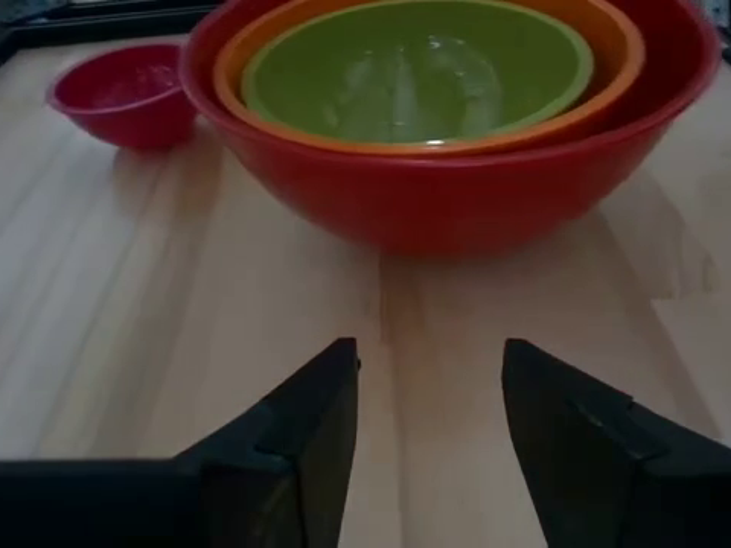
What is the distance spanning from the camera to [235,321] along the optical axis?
0.268m

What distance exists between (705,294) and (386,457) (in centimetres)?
18.9

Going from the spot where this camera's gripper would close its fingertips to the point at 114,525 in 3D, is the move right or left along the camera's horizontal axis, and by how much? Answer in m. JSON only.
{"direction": "left", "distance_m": 0.035}

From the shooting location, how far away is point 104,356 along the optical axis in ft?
0.854

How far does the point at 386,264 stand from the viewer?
0.286m

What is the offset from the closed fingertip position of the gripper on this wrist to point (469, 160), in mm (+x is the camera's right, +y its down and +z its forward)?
(18, -59, 57)

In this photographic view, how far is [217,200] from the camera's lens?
34.3 centimetres

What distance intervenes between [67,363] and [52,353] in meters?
0.012

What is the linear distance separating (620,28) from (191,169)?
29.2cm

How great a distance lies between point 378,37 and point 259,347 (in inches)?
8.32

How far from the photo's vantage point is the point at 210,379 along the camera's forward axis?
9.63 inches

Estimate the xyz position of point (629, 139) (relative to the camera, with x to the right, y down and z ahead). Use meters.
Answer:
(0.094, -0.048, 0.170)

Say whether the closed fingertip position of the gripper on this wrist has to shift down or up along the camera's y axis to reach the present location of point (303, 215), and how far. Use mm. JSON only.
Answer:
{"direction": "up", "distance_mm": 47}

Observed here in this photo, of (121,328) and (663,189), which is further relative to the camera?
(663,189)

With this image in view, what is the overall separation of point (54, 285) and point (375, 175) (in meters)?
0.230

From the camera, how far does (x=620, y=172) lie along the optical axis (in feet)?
0.642

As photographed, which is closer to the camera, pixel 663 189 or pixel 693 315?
pixel 693 315

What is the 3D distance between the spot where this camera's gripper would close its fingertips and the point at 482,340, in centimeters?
14.2

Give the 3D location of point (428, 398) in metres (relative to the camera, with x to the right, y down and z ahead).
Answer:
(0.029, 0.057, 0.225)

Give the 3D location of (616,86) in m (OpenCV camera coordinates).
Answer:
(0.110, -0.082, 0.209)

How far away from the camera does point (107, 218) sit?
0.340 m

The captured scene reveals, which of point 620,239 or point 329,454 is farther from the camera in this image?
point 620,239

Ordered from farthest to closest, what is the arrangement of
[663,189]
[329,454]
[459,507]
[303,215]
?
[663,189], [303,215], [459,507], [329,454]

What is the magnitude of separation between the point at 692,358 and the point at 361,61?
0.256 m

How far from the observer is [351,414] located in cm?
9.2

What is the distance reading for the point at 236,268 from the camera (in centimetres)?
29.6

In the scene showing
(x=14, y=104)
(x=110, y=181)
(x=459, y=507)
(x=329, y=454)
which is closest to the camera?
(x=329, y=454)
